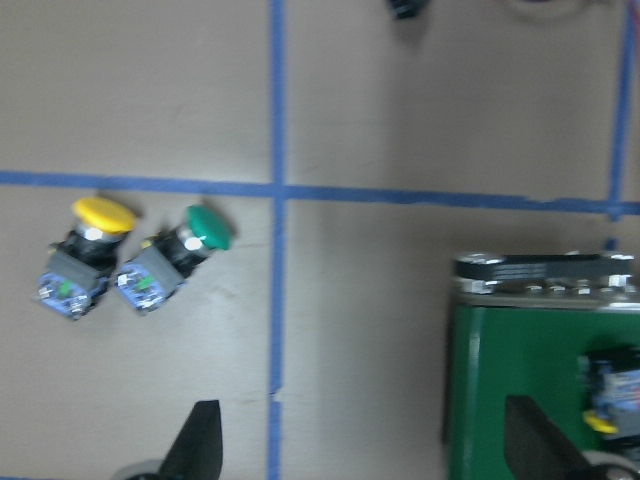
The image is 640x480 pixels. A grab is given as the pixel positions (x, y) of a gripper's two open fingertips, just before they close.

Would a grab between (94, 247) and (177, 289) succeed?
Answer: No

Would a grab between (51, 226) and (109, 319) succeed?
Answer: Yes

